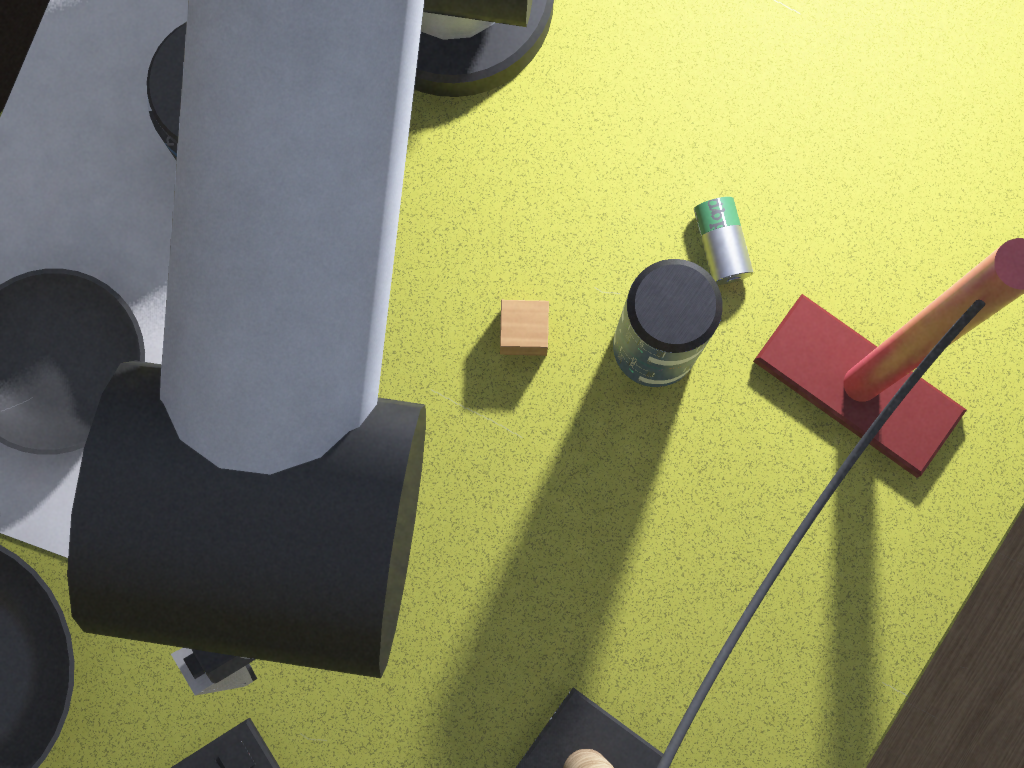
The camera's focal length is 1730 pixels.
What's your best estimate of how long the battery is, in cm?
5.3
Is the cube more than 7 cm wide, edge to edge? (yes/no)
no
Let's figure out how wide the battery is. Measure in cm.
2.6
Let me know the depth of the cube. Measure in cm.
105.8
